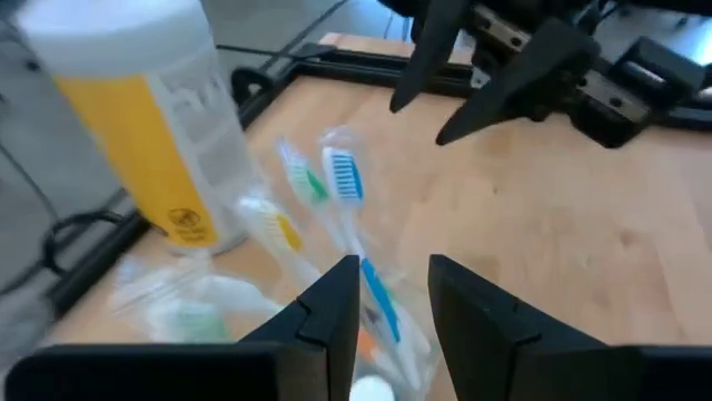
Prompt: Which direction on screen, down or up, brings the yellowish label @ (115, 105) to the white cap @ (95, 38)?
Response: Up.

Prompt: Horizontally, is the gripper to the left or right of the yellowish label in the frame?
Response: Right.

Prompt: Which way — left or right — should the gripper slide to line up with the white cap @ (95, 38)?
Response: Left.

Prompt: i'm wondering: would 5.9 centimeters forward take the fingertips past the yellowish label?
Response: No.

